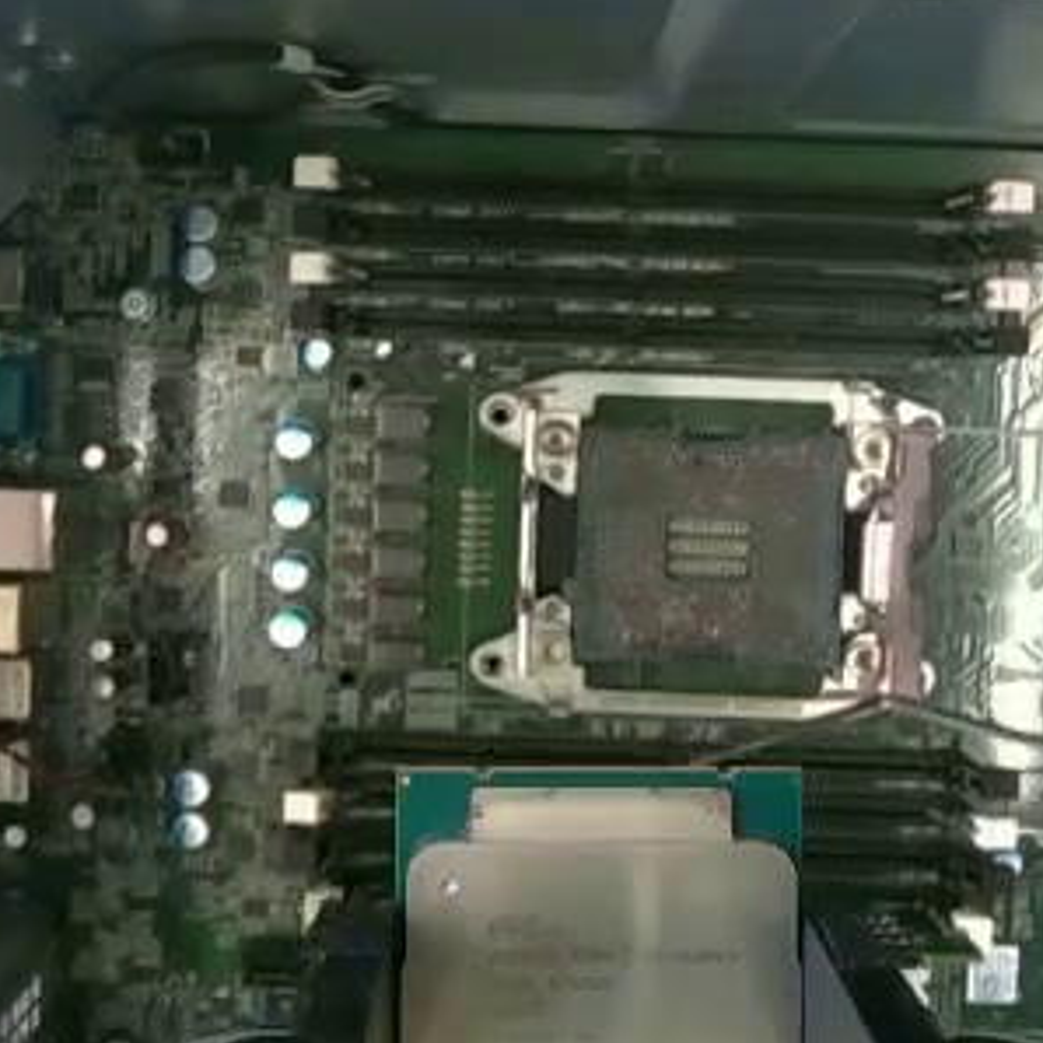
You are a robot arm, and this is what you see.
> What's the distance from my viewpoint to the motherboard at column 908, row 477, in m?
0.308 m.
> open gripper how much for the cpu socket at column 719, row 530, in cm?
8.5 cm.
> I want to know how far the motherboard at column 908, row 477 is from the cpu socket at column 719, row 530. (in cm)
4.4 cm.
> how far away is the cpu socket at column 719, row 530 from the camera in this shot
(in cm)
30.9 cm.
